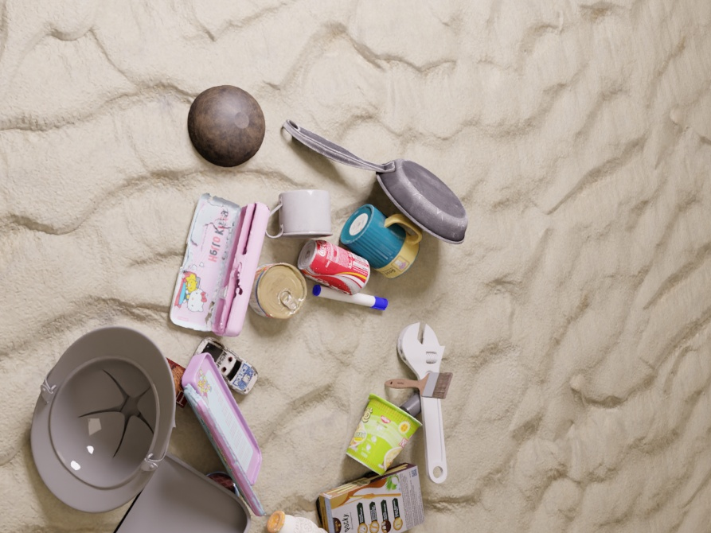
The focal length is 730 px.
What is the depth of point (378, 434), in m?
1.156
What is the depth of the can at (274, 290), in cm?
112.5
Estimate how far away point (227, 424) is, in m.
1.002
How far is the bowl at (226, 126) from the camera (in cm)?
107.5
